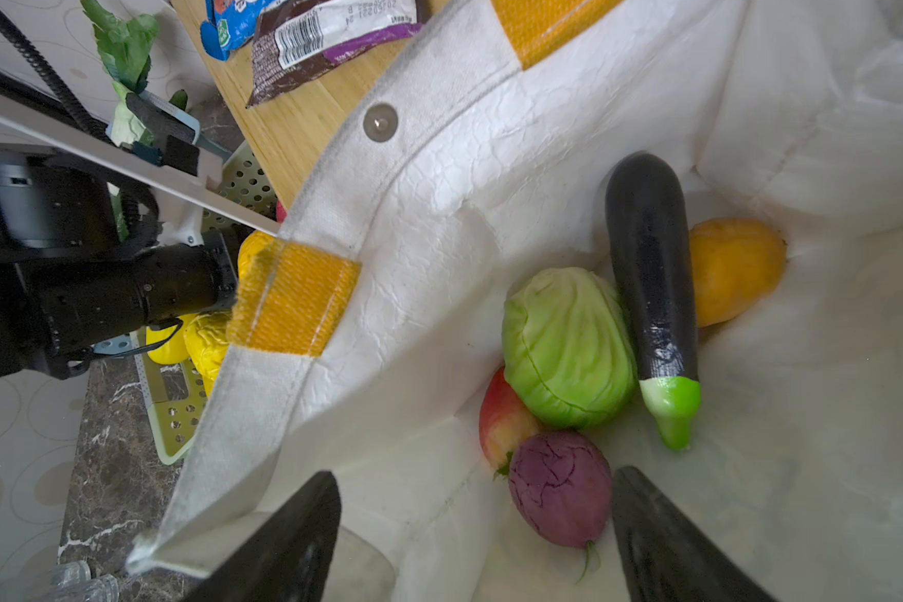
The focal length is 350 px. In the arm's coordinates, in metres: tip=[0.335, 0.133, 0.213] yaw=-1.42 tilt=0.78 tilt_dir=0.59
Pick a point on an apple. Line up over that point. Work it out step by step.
Apple: at (501, 417)
Going straight down, the gripper lands at: (552, 426)
Error right in the picture: about -0.039 m
Error up in the picture: about 0.000 m
Picture right, in the arm's axes = (cos(yaw), sin(yaw)) = (cos(-1.42), sin(-1.42)) = (0.150, -0.989)
Picture up, in the arm's axes = (-sin(yaw), cos(yaw)) = (0.989, 0.150)
Move = error right * picture right + error up * picture up = -0.039 * (0.150, -0.989) + 0.000 * (0.989, 0.150) = (-0.006, 0.039) m
Target = tip + move = (0.335, 0.133) + (-0.006, 0.039) = (0.329, 0.172) m
Distance to move = sqrt((-0.006)^2 + 0.039^2) = 0.039 m
Lined up before the move (within 0.02 m)? 0.039 >= 0.02, so no
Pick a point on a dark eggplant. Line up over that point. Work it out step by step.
Dark eggplant: at (648, 283)
Going straight down, the gripper lands at: (552, 426)
Error right in the picture: about 0.059 m
Error up in the picture: about 0.074 m
Picture right, in the arm's axes = (cos(yaw), sin(yaw)) = (cos(-1.42), sin(-1.42)) = (0.150, -0.989)
Picture up, in the arm's axes = (-sin(yaw), cos(yaw)) = (0.989, 0.150)
Move = error right * picture right + error up * picture up = 0.059 * (0.150, -0.989) + 0.074 * (0.989, 0.150) = (0.082, -0.047) m
Target = tip + move = (0.335, 0.133) + (0.082, -0.047) = (0.417, 0.086) m
Distance to move = sqrt(0.082^2 + (-0.047)^2) = 0.095 m
Lined up before the move (within 0.02 m)? 0.095 >= 0.02, so no
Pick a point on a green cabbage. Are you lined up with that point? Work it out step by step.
Green cabbage: at (566, 348)
Going straight down, the gripper lands at: (552, 426)
Error right in the picture: about 0.013 m
Error up in the picture: about 0.041 m
Picture right, in the arm's axes = (cos(yaw), sin(yaw)) = (cos(-1.42), sin(-1.42)) = (0.150, -0.989)
Picture up, in the arm's axes = (-sin(yaw), cos(yaw)) = (0.989, 0.150)
Move = error right * picture right + error up * picture up = 0.013 * (0.150, -0.989) + 0.041 * (0.989, 0.150) = (0.042, -0.007) m
Target = tip + move = (0.335, 0.133) + (0.042, -0.007) = (0.377, 0.126) m
Distance to move = sqrt(0.042^2 + (-0.007)^2) = 0.043 m
Lined up (within 0.02 m)? 0.043 >= 0.02, so no
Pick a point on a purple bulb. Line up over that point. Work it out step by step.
Purple bulb: at (561, 493)
Going straight down, the gripper lands at: (552, 426)
Error right in the picture: about 0.006 m
Error up in the picture: about -0.030 m
Picture right, in the arm's axes = (cos(yaw), sin(yaw)) = (cos(-1.42), sin(-1.42)) = (0.150, -0.989)
Picture up, in the arm's axes = (-sin(yaw), cos(yaw)) = (0.989, 0.150)
Move = error right * picture right + error up * picture up = 0.006 * (0.150, -0.989) + (-0.030) * (0.989, 0.150) = (-0.029, -0.010) m
Target = tip + move = (0.335, 0.133) + (-0.029, -0.010) = (0.306, 0.123) m
Distance to move = sqrt((-0.029)^2 + (-0.010)^2) = 0.031 m
Lined up before the move (within 0.02 m)? 0.031 >= 0.02, so no
